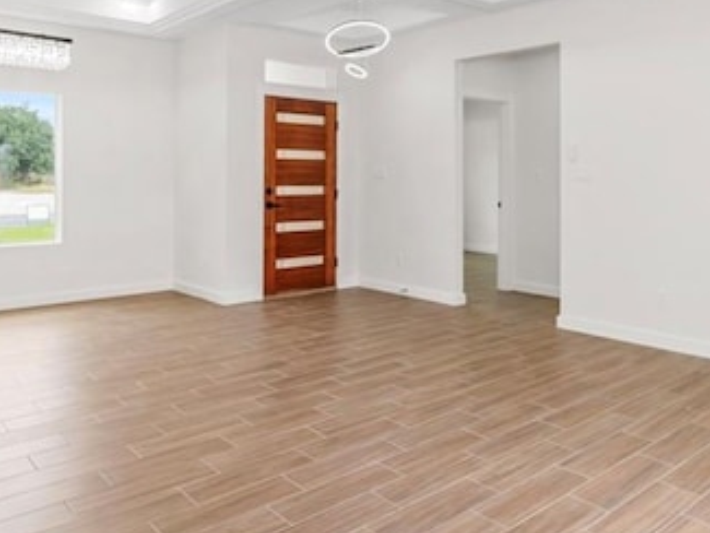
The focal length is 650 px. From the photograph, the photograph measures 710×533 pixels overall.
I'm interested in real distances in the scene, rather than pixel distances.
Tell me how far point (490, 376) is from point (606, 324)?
161 cm

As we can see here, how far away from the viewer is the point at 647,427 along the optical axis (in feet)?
12.0

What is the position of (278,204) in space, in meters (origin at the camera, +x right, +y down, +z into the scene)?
(-0.86, -0.74, 7.51)

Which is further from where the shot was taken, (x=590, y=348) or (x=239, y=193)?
(x=239, y=193)

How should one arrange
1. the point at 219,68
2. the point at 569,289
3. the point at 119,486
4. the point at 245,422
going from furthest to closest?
the point at 219,68
the point at 569,289
the point at 245,422
the point at 119,486

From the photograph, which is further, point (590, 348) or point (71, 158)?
point (71, 158)

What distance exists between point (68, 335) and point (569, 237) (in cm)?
445

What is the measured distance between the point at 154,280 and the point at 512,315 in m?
4.18

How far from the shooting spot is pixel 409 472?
125 inches

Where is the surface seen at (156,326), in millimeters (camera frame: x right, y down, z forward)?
(-1799, 517, 6205)

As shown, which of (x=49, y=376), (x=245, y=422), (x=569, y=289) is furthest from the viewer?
(x=569, y=289)

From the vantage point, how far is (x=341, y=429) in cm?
371

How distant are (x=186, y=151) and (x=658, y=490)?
617 cm

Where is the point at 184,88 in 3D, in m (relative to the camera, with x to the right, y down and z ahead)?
(-1.99, -2.11, 7.60)

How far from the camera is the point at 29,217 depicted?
7154 mm

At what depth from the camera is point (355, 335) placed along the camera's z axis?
580 cm

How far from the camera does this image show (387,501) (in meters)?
2.92

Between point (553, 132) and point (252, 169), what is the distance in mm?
3522

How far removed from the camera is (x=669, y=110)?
495cm

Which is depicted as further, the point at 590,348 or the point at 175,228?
the point at 175,228

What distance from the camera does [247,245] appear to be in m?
7.28

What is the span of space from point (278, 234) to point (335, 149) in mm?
1275

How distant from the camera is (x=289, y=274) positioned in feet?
25.4
